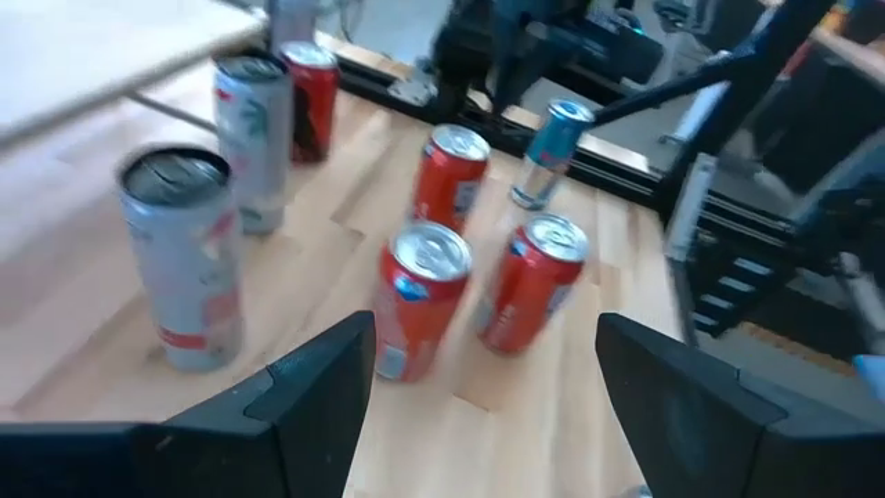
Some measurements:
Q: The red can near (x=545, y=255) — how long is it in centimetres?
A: 12.9 cm.
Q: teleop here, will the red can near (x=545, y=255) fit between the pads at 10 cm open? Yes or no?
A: Yes.
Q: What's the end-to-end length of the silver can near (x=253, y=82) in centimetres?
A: 16.0 cm.
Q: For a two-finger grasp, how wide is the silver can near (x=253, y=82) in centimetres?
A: 5.5 cm.
